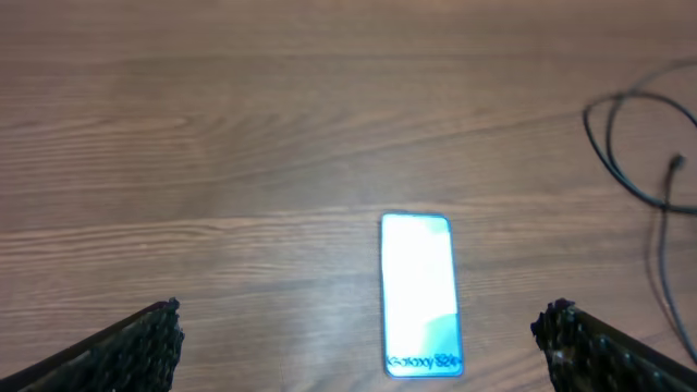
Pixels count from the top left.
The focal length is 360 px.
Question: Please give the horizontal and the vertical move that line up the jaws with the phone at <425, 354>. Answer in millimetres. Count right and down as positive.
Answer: (+73, +210)

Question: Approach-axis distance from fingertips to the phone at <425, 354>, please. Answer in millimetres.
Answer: 165

